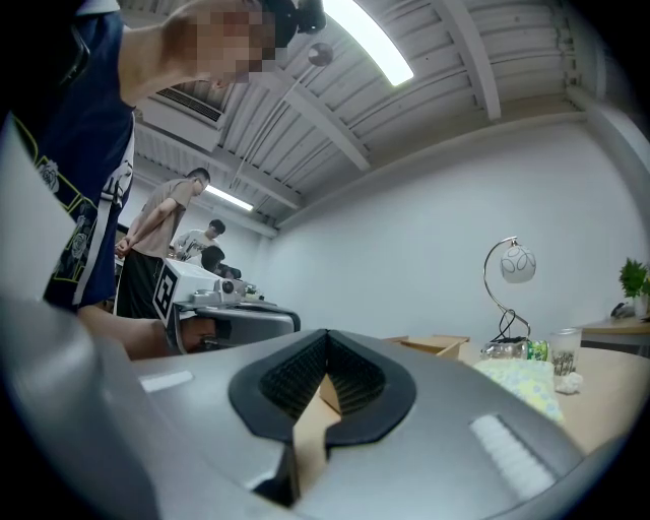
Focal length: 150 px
- When you look at this picture and think about how far things are from the camera, which would you say is nearer, the spot at pixel (x=401, y=146) or the spot at pixel (x=242, y=245)? Reply in plain English.
- Closer: the spot at pixel (x=401, y=146)
- is the spot at pixel (x=285, y=254) behind the spot at pixel (x=326, y=208) depth-wise
- Yes
- Which is closer to the camera if you compare the spot at pixel (x=370, y=270) and the spot at pixel (x=215, y=172)? Reply in plain English.
- Closer: the spot at pixel (x=370, y=270)
- How far do you reckon the spot at pixel (x=242, y=245) is from the spot at pixel (x=466, y=278)? I need it in cm. Reply in plain English.
- About 389 cm.
- I want to know how far the spot at pixel (x=466, y=278) is from the camera. I need it in cm. Reply in plain English.
- The spot at pixel (x=466, y=278) sits about 88 cm away.
- How far is the spot at pixel (x=215, y=172) to the spot at pixel (x=401, y=146)? I need it in cm. Reply in plain English.
- About 322 cm apart.
